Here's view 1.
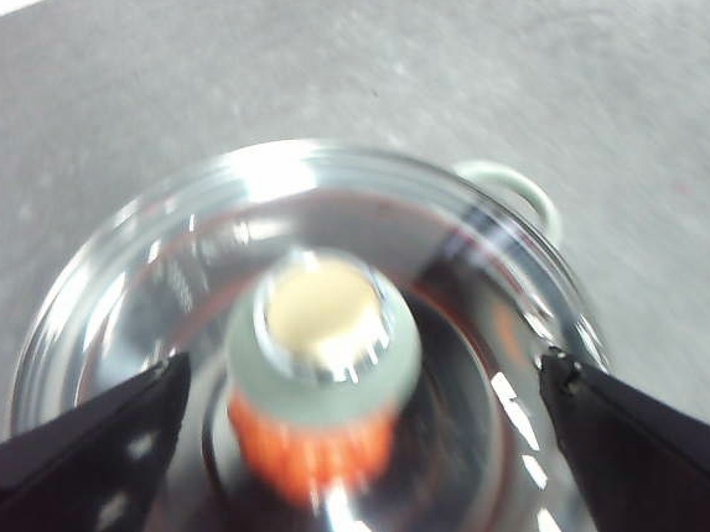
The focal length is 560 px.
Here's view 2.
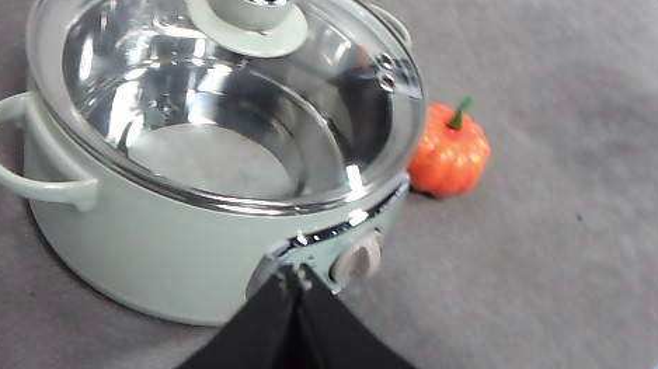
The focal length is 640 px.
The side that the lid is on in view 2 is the left.
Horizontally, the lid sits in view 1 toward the right.
